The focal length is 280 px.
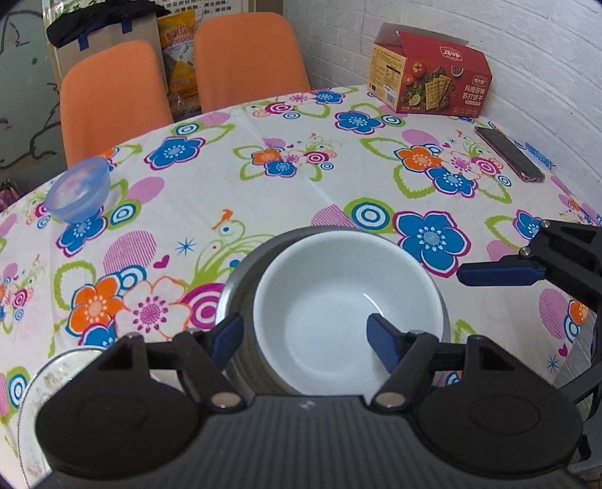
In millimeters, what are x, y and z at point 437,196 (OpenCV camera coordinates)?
(148, -62, 301)

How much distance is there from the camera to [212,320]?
199 millimetres

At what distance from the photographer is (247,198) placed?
284 millimetres

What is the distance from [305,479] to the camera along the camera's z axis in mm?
37

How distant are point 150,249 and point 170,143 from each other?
0.202 m

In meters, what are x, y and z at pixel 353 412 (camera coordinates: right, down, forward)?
(0.010, 0.037, 0.055)

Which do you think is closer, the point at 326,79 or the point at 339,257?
the point at 339,257

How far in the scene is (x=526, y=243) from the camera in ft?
0.865

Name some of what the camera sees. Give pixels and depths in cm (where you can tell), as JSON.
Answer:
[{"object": "red cracker box", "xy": [433, 75], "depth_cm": 38.7}, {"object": "small translucent blue plastic bowl", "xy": [77, 194]}, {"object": "dark phone", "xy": [508, 154], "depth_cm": 37.5}, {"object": "wider stainless-steel bowl", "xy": [241, 278], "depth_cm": 17.4}, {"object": "flowered tablecloth", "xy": [301, 181], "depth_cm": 30.4}, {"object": "pale plate", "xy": [45, 380]}]

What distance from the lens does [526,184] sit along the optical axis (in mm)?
344

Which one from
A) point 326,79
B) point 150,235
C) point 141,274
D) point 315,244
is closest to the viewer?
point 315,244

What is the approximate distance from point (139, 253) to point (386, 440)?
26.3 centimetres

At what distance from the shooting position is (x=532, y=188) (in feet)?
1.111

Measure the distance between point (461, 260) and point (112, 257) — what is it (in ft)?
1.129

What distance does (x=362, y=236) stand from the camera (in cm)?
18.6

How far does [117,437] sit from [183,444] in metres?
0.016

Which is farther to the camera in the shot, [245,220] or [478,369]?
[245,220]

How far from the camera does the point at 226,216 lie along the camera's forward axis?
0.876 feet
